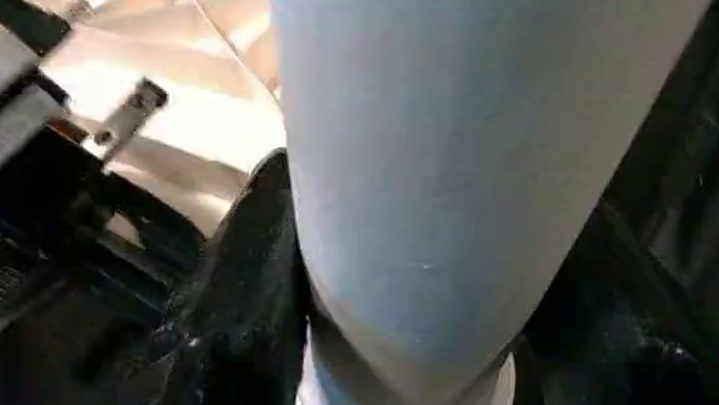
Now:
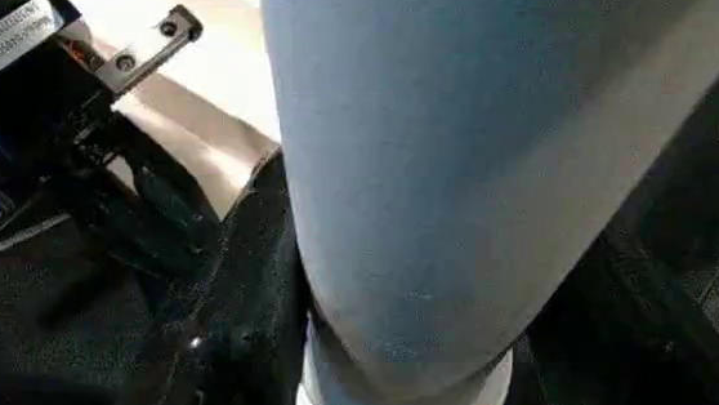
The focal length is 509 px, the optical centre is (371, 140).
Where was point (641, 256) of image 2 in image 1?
on the gripper
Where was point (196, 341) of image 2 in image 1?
on the gripper
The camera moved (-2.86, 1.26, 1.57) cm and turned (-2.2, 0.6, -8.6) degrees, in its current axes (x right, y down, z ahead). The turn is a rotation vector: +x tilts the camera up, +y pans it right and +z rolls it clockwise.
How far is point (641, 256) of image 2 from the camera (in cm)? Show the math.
In image 1: it moves with the camera, so can't triangulate
Depth ≈ 7.1 cm
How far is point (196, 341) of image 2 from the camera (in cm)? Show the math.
In image 1: it moves with the camera, so can't triangulate
Depth ≈ 6.0 cm
